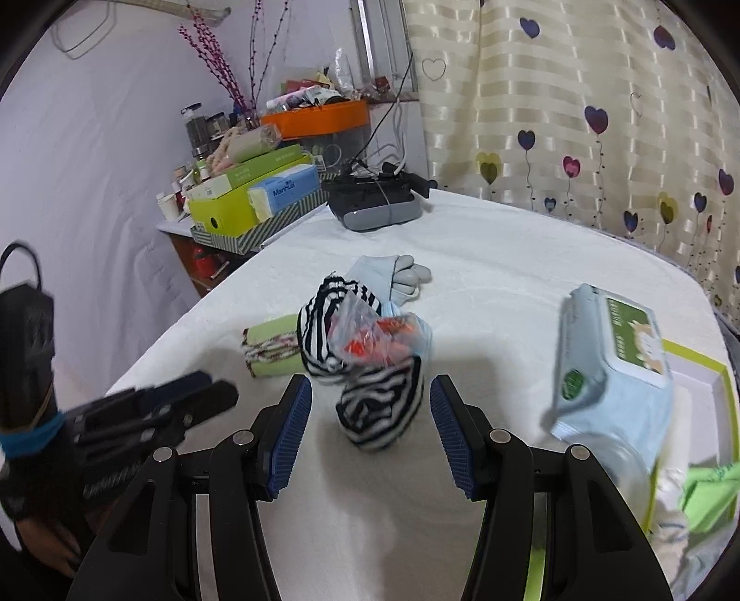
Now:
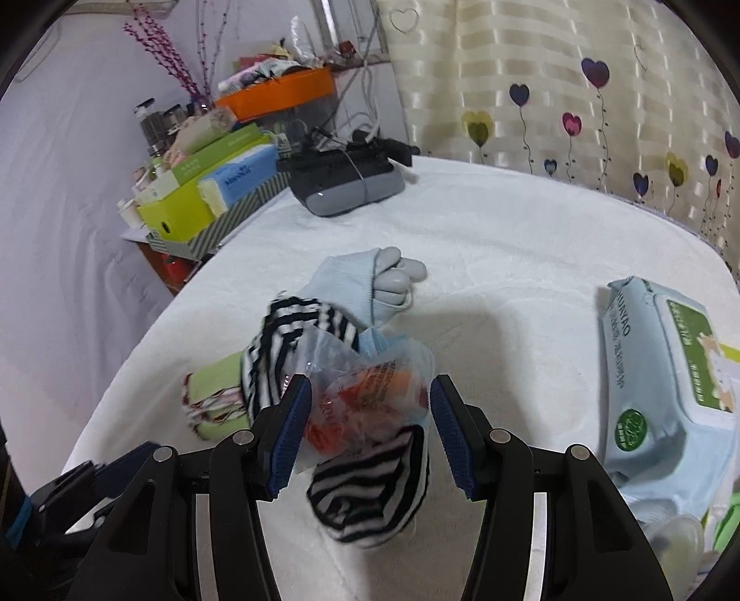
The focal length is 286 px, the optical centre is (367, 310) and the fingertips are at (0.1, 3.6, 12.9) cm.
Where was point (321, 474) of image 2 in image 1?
[349, 389]
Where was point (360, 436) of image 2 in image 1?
[380, 356]
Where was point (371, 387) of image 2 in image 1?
[390, 324]
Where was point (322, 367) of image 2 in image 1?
[357, 317]
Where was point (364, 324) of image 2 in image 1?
[385, 301]
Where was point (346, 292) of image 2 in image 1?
[373, 280]
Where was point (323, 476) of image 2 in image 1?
[350, 390]
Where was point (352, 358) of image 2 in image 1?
[376, 316]
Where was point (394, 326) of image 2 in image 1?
[405, 308]
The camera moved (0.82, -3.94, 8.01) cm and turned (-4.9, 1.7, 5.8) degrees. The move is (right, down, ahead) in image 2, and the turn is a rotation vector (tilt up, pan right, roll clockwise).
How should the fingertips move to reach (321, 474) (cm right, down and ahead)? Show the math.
In image 1: (349, 389)
Lens distortion: too large to triangulate
Depth ≈ 12.0 cm
Right of the camera ≈ -2.2 cm
Down from the camera ≈ 7.9 cm
Offset = (right, down, depth) - fingertips = (-2.2, 7.9, 12.0) - (0.1, 3.6, 12.9) = (-2.3, 4.3, -0.9) cm
Between the fingers? no
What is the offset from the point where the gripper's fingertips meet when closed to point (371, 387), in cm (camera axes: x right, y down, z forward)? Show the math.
In image 1: (390, 324)
Lens distortion: small
Corrected for the turn = (390, 324) rotated by (4.9, -1.7, -5.8) degrees = (382, 298)
Shift in y = 298 - 387 = -89 px
Pixels from centre = 298 - 310 = -12 px
Depth = (focal length · move down - pixels from centre · move ahead) / shift = (286 · (-3.94) - (-12) · 8.01) / (-89) = (-1126.84 - (-96.12)) / (-89) = -1030.72 / (-89) = 11.6 cm
Right of the camera = (x - centre x) · depth / focal length = (371 - 367) · 11.6 / 286 = 0.2 cm
Down from the camera = (y - centre y) · depth / focal length = (387 - 310) · 11.6 / 286 = 3.1 cm
Offset = (right, down, depth) - fingertips = (0.2, 3.1, 11.6) - (0.1, 3.6, 12.9) = (0.1, -0.5, -1.3) cm
Between the fingers? yes
